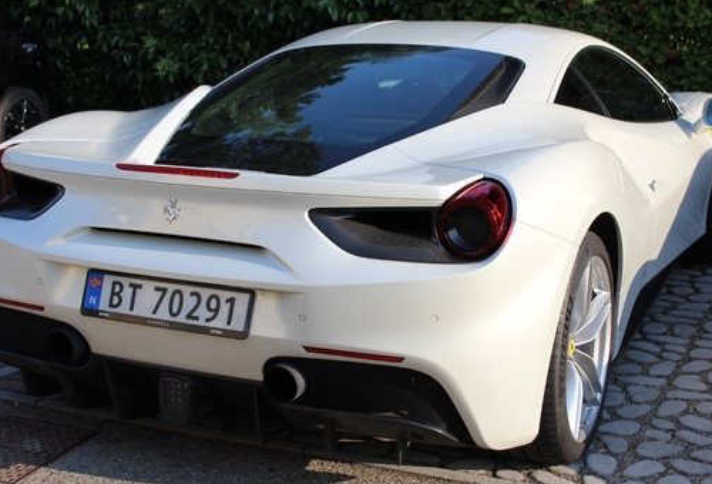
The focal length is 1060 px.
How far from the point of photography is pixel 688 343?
467 cm

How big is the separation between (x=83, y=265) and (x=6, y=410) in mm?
1118

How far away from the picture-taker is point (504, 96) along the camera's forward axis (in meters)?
3.75

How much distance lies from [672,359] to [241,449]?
6.36 ft

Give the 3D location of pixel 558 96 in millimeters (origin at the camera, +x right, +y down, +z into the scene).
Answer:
(756, -544, 3944)

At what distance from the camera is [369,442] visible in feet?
12.0

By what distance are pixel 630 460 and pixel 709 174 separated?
7.47 feet

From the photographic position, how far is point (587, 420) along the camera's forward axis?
3567mm

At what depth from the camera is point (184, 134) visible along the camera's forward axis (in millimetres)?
3684

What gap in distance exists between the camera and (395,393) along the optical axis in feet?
9.70

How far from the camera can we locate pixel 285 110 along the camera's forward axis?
3.76m

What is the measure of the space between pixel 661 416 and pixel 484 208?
4.78 feet

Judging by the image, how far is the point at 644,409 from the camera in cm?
397

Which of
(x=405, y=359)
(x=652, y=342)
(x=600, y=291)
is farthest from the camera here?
(x=652, y=342)

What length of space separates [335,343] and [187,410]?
58 centimetres

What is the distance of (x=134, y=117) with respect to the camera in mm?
4055

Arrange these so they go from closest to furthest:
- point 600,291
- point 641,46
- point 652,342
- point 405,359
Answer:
point 405,359 → point 600,291 → point 652,342 → point 641,46

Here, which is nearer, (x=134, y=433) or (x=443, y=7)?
(x=134, y=433)

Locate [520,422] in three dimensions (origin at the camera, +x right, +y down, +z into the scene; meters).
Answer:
(0.47, 0.52, 3.06)

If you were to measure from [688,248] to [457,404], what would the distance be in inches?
118

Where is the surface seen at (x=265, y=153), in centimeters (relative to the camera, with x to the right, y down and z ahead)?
(-28, -28, 330)

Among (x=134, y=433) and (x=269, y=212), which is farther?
(x=134, y=433)
